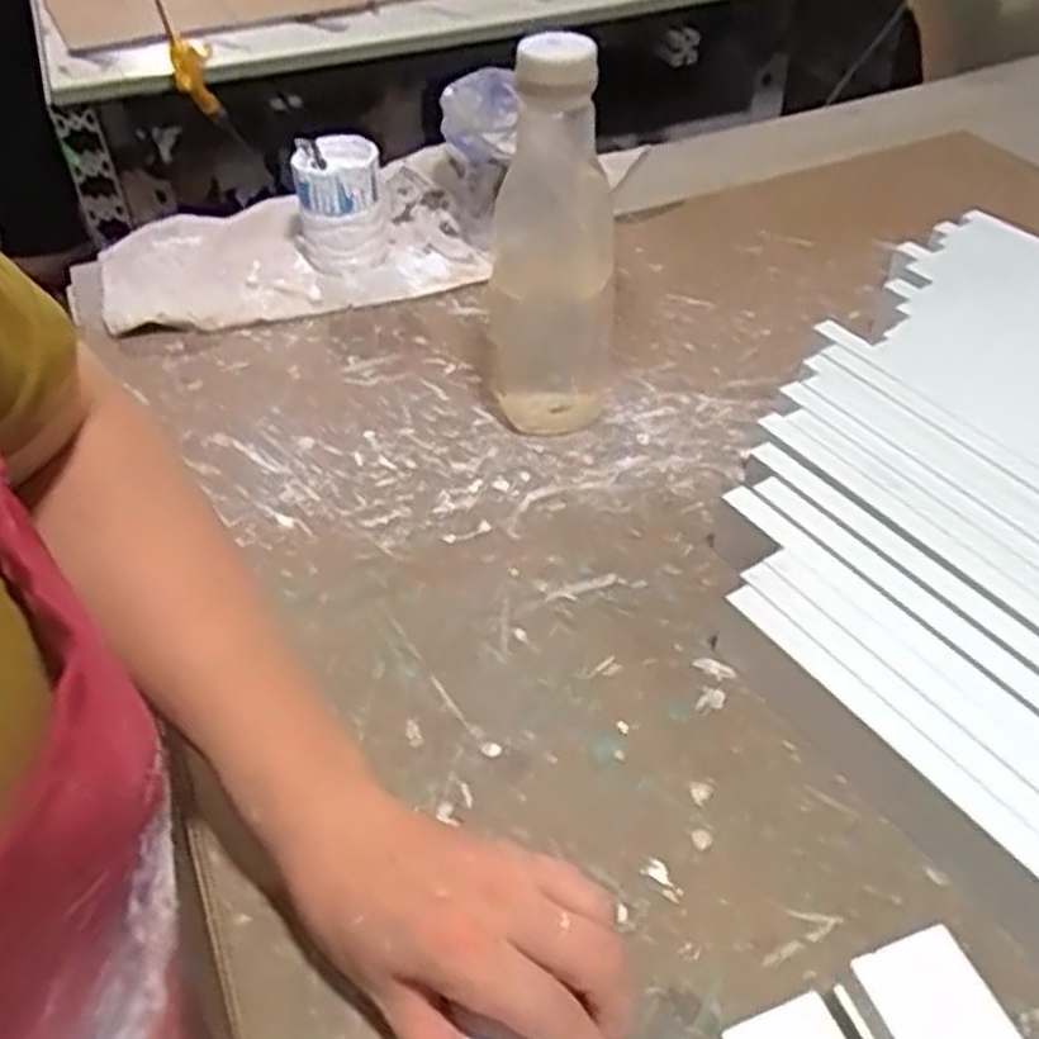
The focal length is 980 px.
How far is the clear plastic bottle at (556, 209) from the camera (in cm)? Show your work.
Edges: (551, 32), (551, 436)
Real size ≈ 24.2 cm
Size in pixels = 436 - 32 = 404 px
Depth = focal length * real size / size in pixels = 980 * 24.2 / 404 = 58.7 cm
